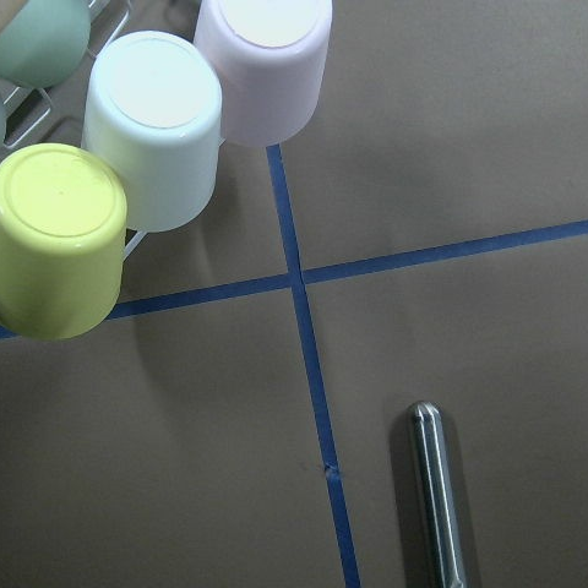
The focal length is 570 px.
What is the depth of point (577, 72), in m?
0.409
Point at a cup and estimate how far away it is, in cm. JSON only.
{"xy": [48, 272], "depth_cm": 24.7}
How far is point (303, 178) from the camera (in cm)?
39.9
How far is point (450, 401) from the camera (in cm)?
39.3
